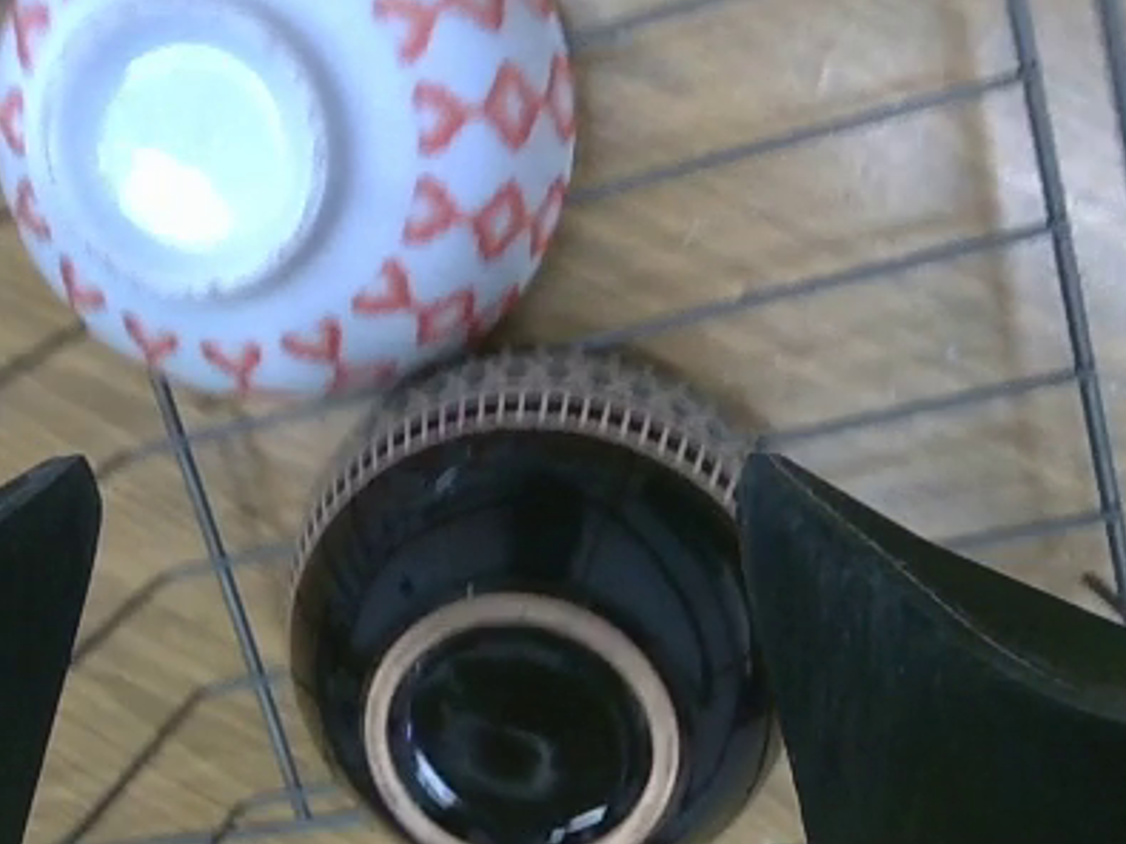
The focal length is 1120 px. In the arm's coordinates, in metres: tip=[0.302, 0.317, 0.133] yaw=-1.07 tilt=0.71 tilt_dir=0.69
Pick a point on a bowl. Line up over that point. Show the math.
Bowl: pixel (283, 89)
Spot straight below the gripper: (484, 376)
Offset right in the image ≈ -0.026 m
Offset up in the image ≈ 0.053 m
Image right, in the arm's axes = (cos(yaw), sin(yaw)) = (cos(-1.07), sin(-1.07)) = (0.480, -0.877)
Image up, in the arm's axes = (-sin(yaw), cos(yaw)) = (0.877, 0.480)
Move = offset right * image right + offset up * image up = -0.026 * (0.480, -0.877) + 0.053 * (0.877, 0.480) = (0.034, 0.048) m
Goal = tip + move = (0.302, 0.317) + (0.034, 0.048) = (0.336, 0.365) m
Distance to move = sqrt(0.034^2 + 0.048^2) = 0.059 m
Lined up already (within 0.02 m)? 0.059 >= 0.02, so no
